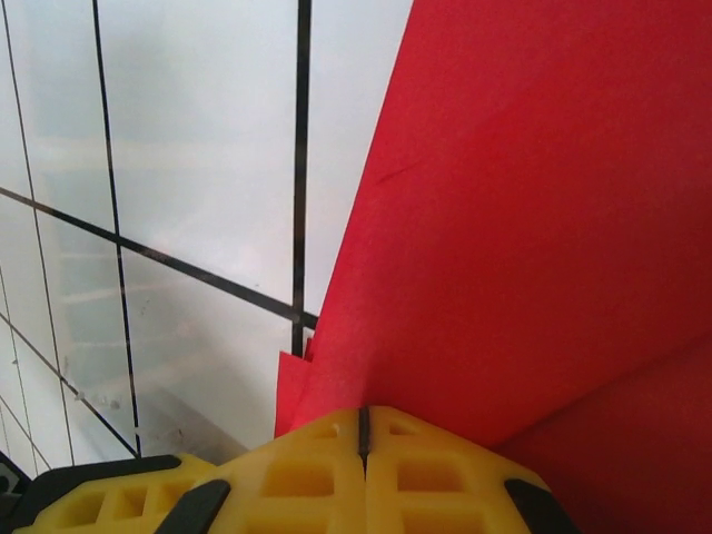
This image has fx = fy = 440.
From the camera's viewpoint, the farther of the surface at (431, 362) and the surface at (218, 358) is the surface at (218, 358).
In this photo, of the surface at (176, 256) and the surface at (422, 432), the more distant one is the surface at (176, 256).
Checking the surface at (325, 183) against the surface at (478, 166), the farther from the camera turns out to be the surface at (325, 183).
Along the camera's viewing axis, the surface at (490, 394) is 7.5 cm out.
